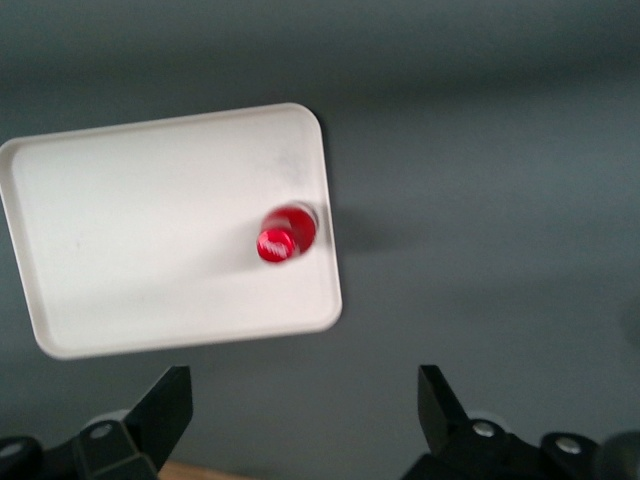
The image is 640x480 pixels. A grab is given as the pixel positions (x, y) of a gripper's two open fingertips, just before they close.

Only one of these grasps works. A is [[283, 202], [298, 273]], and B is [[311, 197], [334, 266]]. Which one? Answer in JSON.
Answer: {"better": "A", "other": "misses"}

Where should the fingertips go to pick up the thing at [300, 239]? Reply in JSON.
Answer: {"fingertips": [[257, 213], [317, 254]]}

